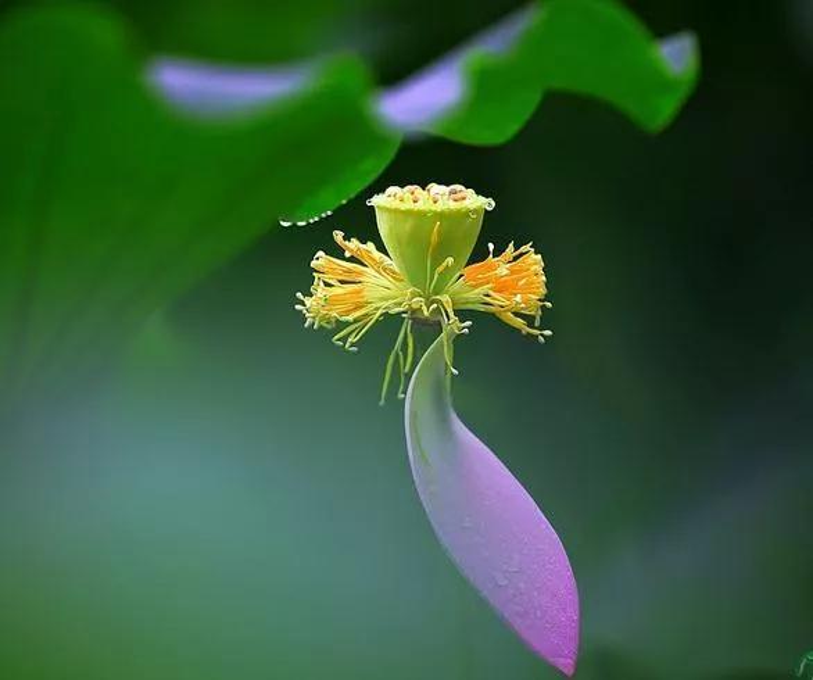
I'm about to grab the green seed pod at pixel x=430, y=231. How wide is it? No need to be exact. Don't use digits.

three centimetres

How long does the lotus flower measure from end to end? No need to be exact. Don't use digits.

fourteen centimetres

